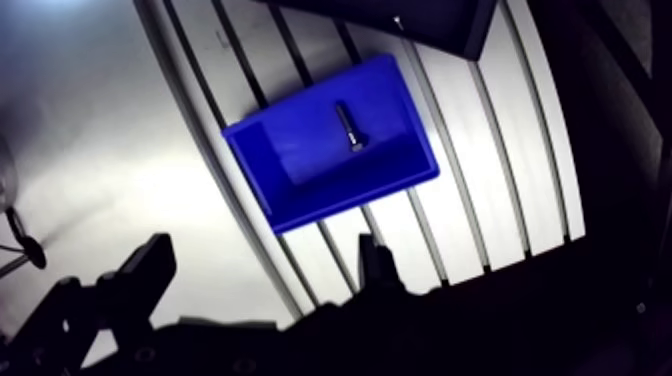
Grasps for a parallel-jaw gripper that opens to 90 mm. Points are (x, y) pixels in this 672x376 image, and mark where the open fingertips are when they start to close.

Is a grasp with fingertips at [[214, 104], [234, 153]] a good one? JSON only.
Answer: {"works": false, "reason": "off_balance"}

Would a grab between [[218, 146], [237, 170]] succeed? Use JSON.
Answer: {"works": false, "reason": "misses"}

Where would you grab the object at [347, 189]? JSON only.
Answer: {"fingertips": [[312, 62], [342, 104]]}

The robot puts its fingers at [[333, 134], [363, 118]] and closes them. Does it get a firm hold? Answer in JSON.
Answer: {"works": true}

